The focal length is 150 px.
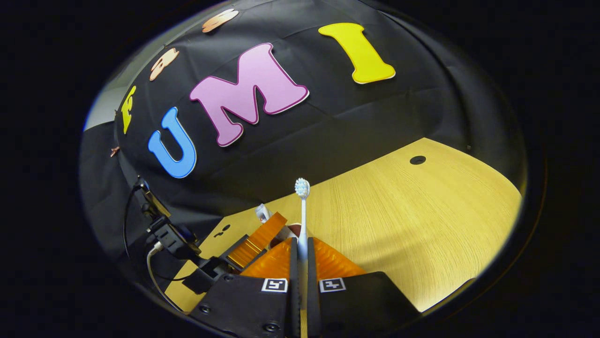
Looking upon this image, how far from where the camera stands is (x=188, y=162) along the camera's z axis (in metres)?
0.52

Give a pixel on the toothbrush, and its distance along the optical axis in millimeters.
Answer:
(303, 233), 137 millimeters

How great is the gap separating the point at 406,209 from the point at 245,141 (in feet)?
1.69

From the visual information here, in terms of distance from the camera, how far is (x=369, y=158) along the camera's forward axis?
499mm

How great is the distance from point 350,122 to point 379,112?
10.8 cm

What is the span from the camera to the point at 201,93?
380 millimetres

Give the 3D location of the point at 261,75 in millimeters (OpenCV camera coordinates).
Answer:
(-121, -341, 362)

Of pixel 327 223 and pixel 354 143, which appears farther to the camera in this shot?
pixel 354 143

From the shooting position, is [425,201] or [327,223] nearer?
[425,201]

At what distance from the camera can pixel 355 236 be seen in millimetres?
263

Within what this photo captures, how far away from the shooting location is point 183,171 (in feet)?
1.76

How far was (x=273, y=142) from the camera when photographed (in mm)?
486

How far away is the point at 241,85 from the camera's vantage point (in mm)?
378

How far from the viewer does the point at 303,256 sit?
111 millimetres

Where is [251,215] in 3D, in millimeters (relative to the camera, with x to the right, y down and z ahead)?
(-218, 216, 622)

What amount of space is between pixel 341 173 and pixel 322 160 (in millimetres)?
94

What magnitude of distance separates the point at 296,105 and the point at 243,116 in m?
0.18

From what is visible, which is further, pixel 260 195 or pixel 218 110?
pixel 260 195
